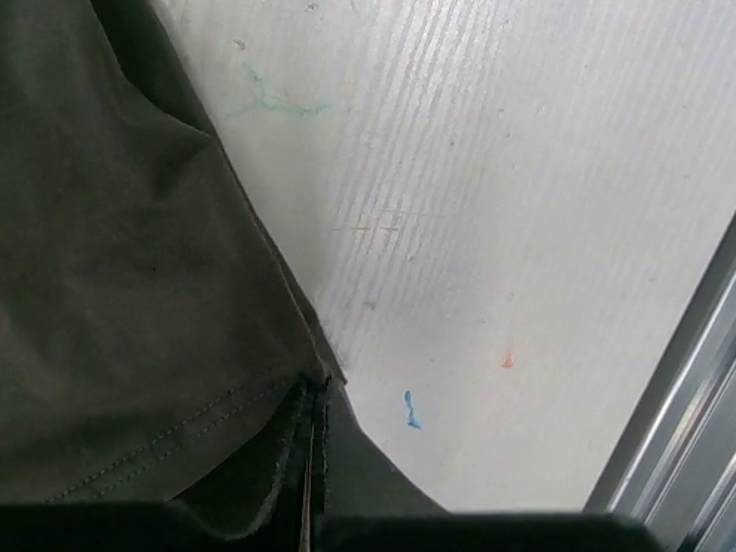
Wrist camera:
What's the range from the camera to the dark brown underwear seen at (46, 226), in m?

Roughly 0.141 metres.

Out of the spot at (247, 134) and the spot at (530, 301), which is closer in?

The spot at (247, 134).

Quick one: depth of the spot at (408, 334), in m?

Roughly 0.184 metres.

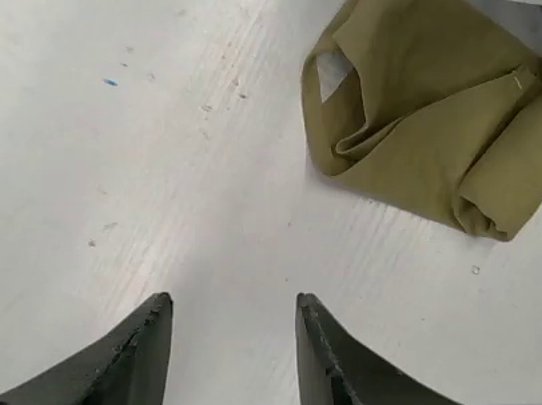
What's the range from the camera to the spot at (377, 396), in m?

Roughly 0.077 metres.

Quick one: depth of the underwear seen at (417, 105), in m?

Roughly 0.250 metres.

